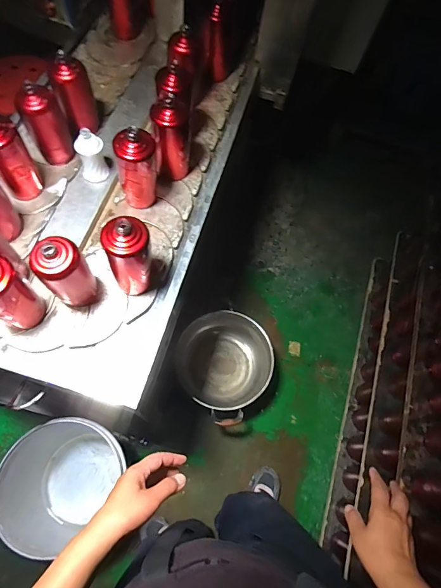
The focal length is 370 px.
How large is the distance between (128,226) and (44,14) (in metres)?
1.074

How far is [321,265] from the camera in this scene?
5.350 feet

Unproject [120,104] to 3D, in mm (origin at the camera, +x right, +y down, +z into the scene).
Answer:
(-261, -496, 973)

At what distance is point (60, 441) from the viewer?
1.216m

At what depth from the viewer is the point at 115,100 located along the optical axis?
100.9 centimetres

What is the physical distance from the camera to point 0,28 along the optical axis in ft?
4.658

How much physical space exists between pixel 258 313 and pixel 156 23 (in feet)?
3.494

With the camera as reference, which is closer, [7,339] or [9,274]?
[9,274]

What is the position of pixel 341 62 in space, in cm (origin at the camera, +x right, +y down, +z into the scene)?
(46.2, -88.6, 142.4)

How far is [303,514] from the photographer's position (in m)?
1.243

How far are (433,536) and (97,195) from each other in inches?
39.45

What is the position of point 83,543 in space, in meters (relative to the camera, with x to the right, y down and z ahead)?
(-0.148, 0.270, 0.402)

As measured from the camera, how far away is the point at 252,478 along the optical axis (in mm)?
1280

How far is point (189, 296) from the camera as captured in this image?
1679mm

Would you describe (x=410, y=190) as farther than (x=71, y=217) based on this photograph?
Yes

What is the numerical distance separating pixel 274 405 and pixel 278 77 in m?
1.108

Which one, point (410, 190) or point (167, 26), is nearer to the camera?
point (167, 26)

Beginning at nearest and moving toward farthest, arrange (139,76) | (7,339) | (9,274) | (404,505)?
(404,505) < (9,274) < (7,339) < (139,76)

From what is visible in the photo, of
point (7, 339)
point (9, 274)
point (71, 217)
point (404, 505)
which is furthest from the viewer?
point (71, 217)

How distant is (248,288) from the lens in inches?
63.78

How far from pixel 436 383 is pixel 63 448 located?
1.131 meters

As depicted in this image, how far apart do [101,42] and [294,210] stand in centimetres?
103.2

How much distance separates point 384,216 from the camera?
1.617 metres
